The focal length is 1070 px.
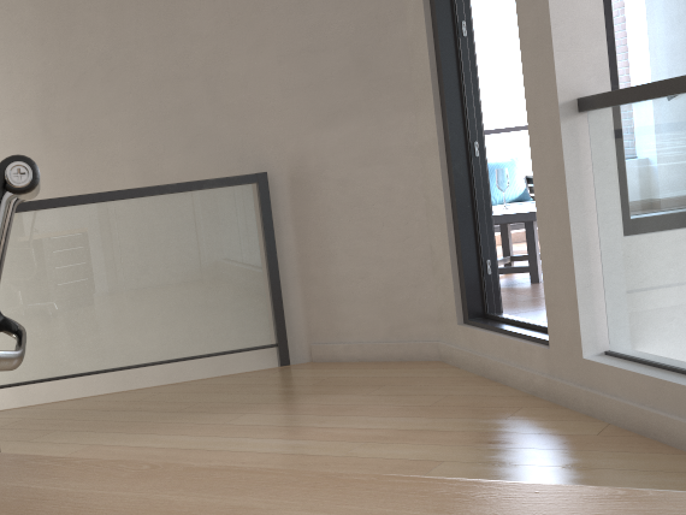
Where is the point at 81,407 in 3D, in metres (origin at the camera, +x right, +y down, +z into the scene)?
(-1.24, 0.71, 4.96)

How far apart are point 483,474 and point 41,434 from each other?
6.83 feet

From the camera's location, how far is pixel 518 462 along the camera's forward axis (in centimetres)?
332

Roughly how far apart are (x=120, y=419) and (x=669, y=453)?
2.34 metres

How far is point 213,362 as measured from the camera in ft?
19.2

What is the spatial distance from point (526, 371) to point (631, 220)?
90 centimetres

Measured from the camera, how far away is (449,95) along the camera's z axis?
4816 millimetres

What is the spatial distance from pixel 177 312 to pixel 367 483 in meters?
4.78

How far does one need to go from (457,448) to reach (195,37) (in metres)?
2.98

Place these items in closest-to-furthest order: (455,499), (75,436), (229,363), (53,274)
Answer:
(455,499)
(75,436)
(53,274)
(229,363)

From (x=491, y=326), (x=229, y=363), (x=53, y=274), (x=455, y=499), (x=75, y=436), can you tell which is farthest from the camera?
(x=229, y=363)

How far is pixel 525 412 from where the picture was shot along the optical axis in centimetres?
396

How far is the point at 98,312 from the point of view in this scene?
5240mm

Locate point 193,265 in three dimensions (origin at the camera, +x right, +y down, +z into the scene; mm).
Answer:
(-759, 39, 5364)

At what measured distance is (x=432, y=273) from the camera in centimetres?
515

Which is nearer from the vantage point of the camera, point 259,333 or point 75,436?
point 75,436

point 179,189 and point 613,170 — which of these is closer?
point 613,170

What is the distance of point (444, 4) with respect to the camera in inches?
189

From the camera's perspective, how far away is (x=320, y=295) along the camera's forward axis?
17.9 feet

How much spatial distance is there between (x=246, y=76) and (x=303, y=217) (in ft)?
2.60

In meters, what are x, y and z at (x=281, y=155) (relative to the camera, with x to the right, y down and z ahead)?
(-0.32, -0.52, 5.47)

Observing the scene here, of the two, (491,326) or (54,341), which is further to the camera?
(54,341)

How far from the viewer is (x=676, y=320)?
342 centimetres
